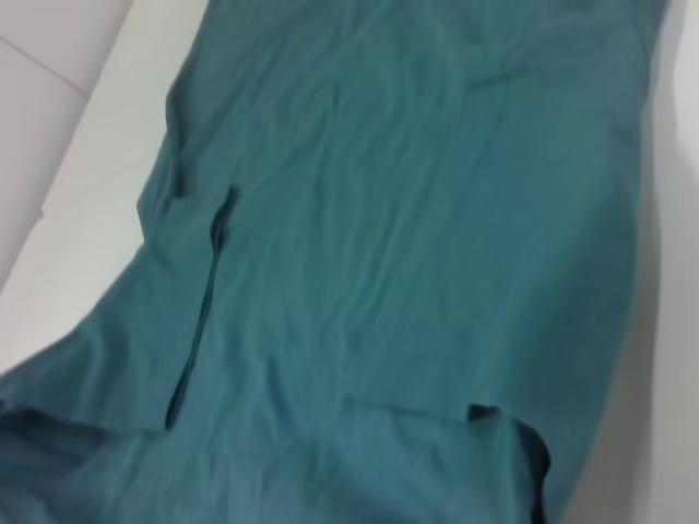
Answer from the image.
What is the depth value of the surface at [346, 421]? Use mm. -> about 311 mm
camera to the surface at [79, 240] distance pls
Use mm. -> about 739 mm
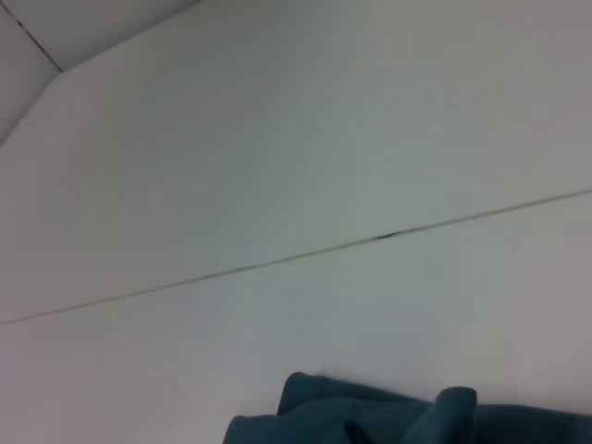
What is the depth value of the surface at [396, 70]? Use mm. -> about 475 mm
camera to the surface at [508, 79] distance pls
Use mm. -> about 393 mm
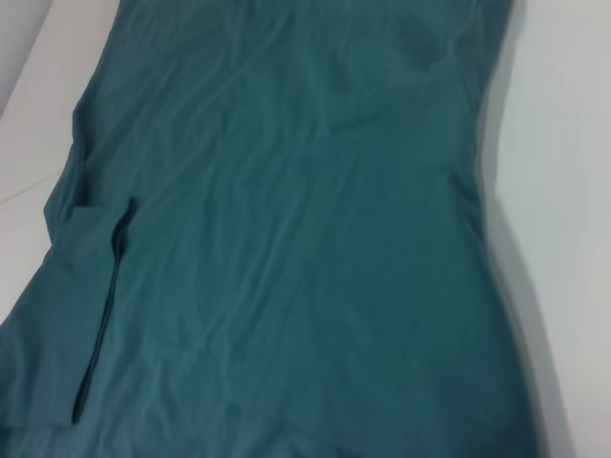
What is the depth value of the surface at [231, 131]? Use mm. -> about 444 mm
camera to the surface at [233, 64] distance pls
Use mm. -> about 491 mm
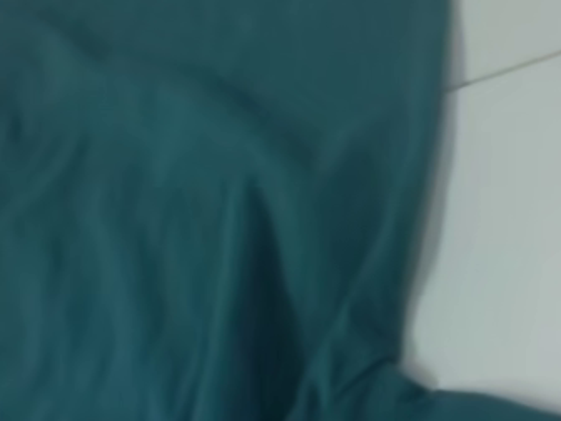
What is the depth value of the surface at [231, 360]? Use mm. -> about 352 mm
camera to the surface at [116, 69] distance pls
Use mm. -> about 523 mm
